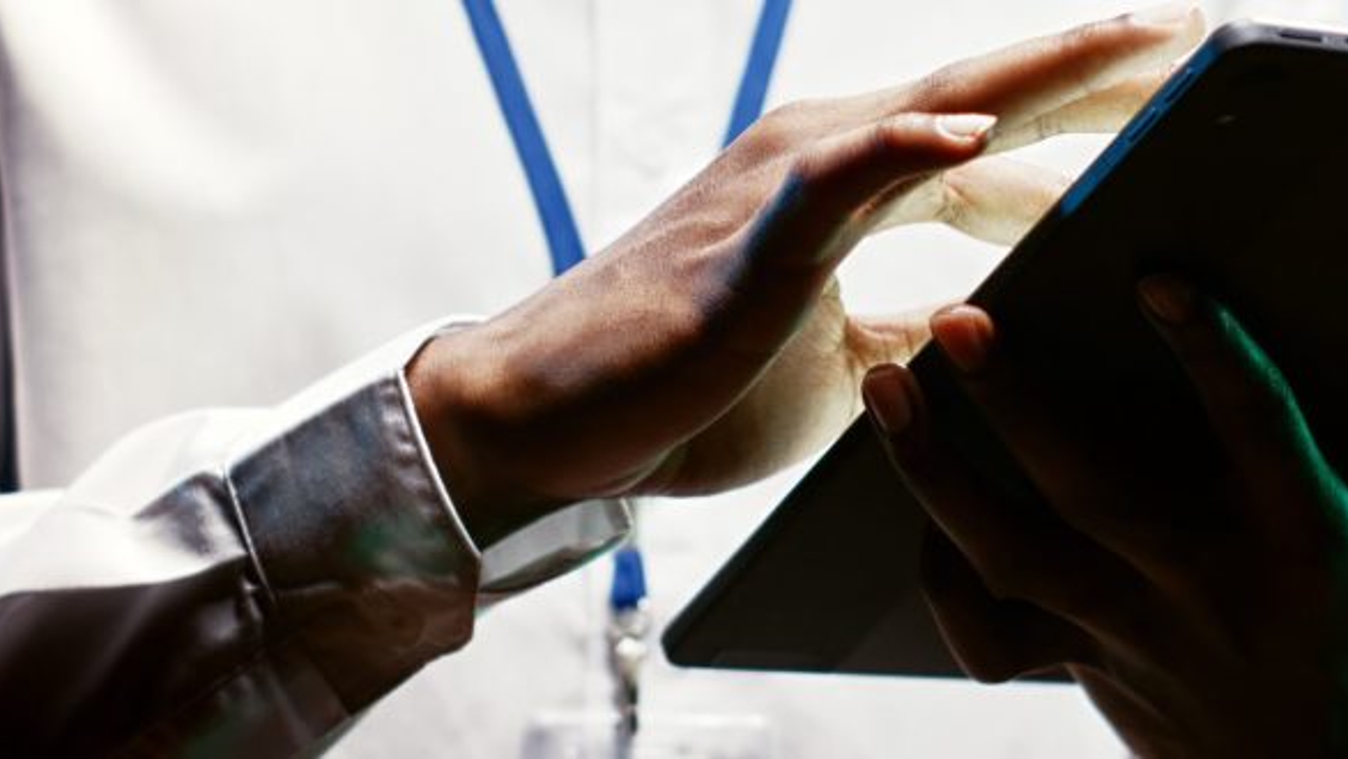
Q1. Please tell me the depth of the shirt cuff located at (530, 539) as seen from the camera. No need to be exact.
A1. 99 cm

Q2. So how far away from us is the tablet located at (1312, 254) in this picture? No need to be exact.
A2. 85 cm

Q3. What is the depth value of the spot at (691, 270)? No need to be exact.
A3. 88 cm

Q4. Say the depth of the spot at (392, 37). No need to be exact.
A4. 119 cm

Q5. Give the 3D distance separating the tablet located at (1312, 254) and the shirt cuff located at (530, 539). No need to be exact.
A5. 24 cm

